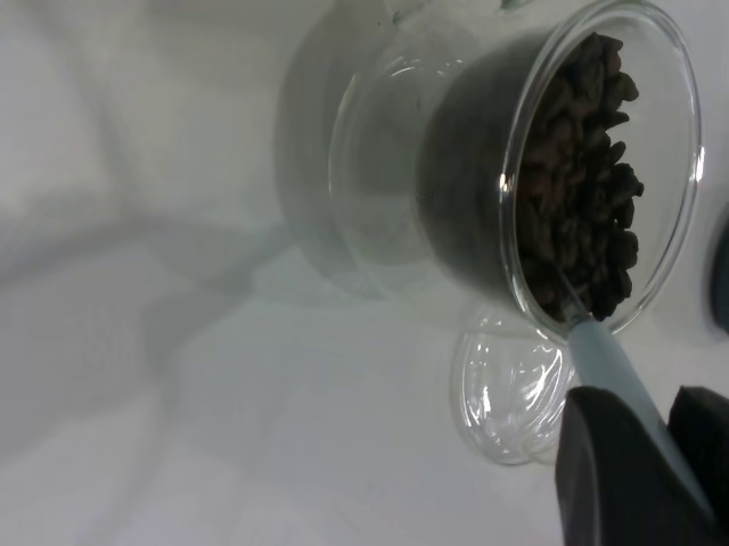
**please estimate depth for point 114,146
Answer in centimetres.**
18.6 cm

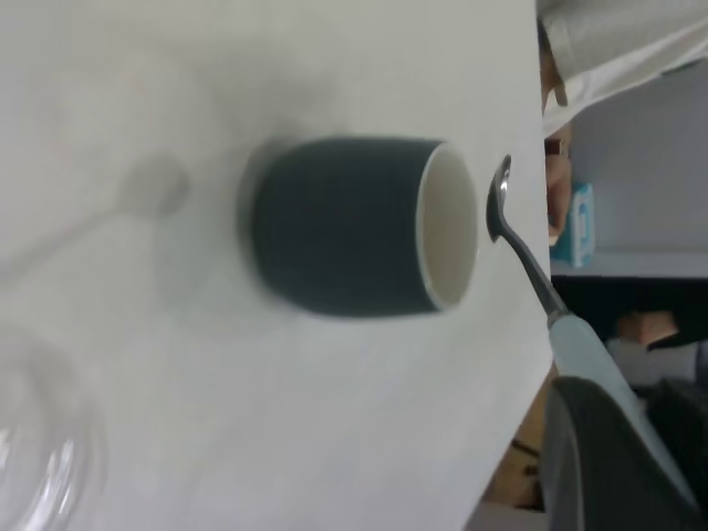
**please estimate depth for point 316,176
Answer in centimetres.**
30.6 cm

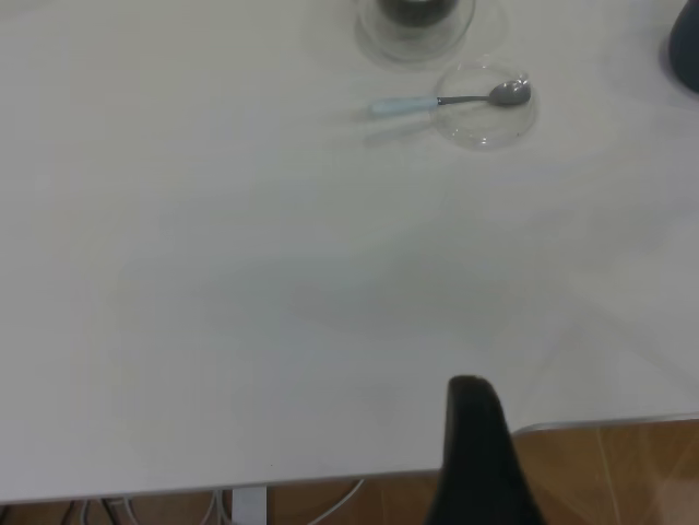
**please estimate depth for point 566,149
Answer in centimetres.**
55.4 cm

